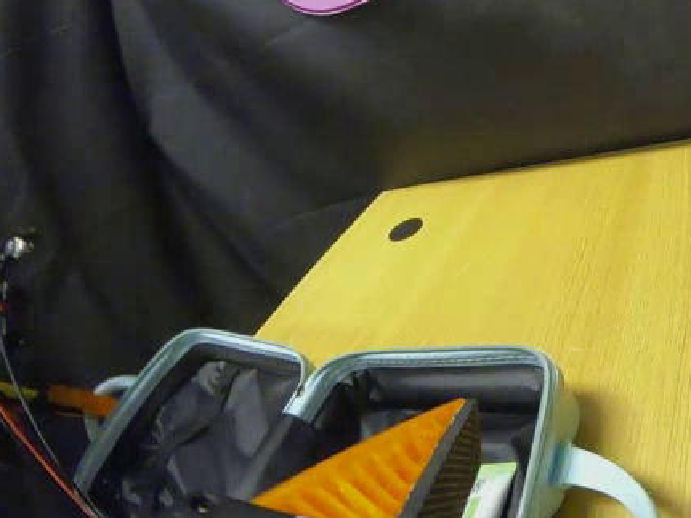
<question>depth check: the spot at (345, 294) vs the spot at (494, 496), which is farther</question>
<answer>spot at (345, 294)</answer>
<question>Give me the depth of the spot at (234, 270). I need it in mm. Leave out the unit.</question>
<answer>1070</answer>
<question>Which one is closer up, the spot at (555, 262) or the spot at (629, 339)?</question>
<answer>spot at (629, 339)</answer>
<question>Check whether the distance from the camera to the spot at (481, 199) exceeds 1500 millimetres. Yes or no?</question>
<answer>no</answer>
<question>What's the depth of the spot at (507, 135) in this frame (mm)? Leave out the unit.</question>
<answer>656</answer>
